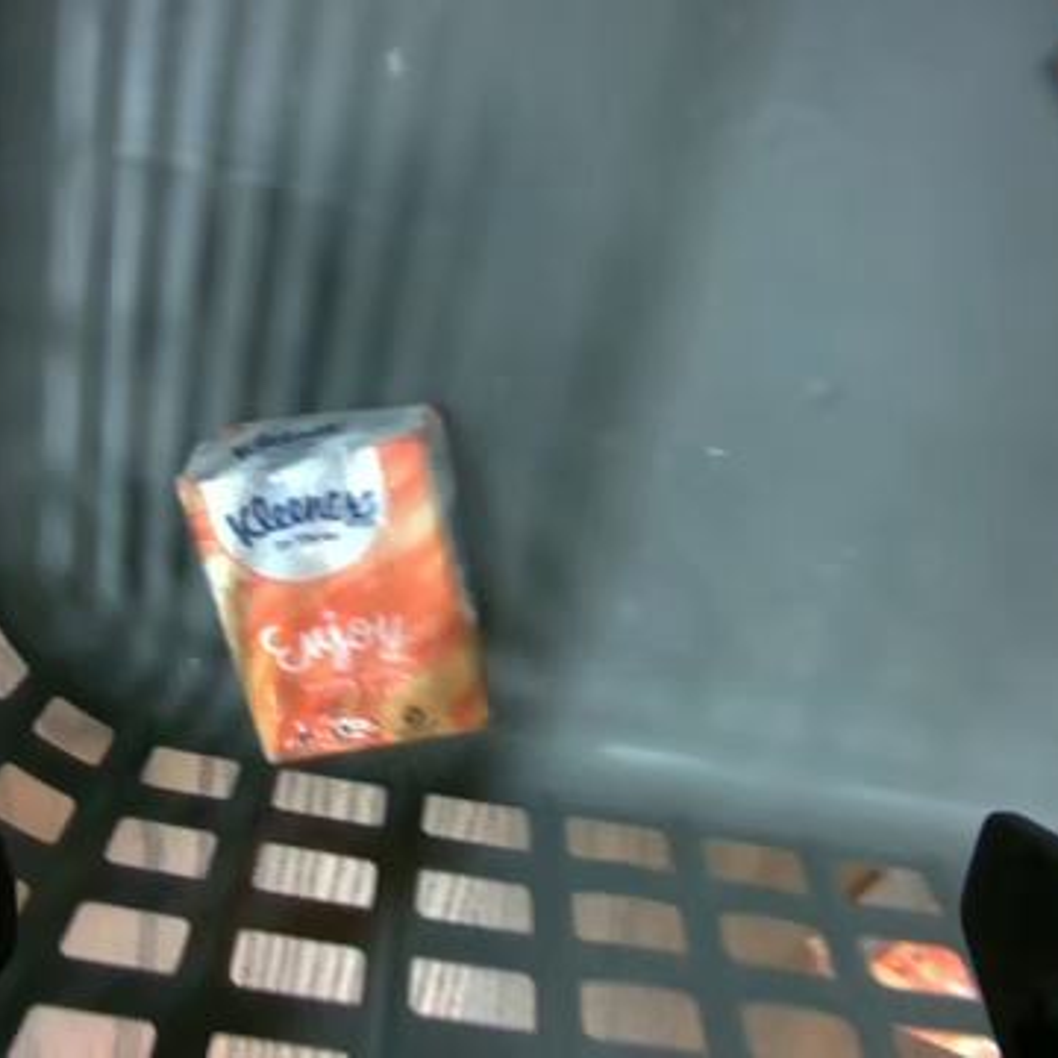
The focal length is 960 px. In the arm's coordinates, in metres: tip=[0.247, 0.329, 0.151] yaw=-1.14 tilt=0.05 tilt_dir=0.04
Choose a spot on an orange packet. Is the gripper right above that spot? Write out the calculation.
Orange packet: pixel (315, 495)
Spot straight below the gripper: (475, 445)
Offset right in the image ~ -0.032 m
Offset up in the image ~ -0.001 m
Image right, in the arm's axes = (cos(yaw), sin(yaw)) = (cos(-1.14), sin(-1.14)) = (0.418, -0.909)
Image up, in the arm's axes = (-sin(yaw), cos(yaw)) = (0.909, 0.418)
Move = offset right * image right + offset up * image up = -0.032 * (0.418, -0.909) + (-0.001) * (0.909, 0.418) = (-0.014, 0.029) m
New position = tip + move = (0.247, 0.329) + (-0.014, 0.029) = (0.233, 0.358) m
Distance to move = sqrt((-0.014)**2 + 0.029**2) = 0.032 m
Lined up (within 0.02 m)? 0.032 >= 0.02, so no
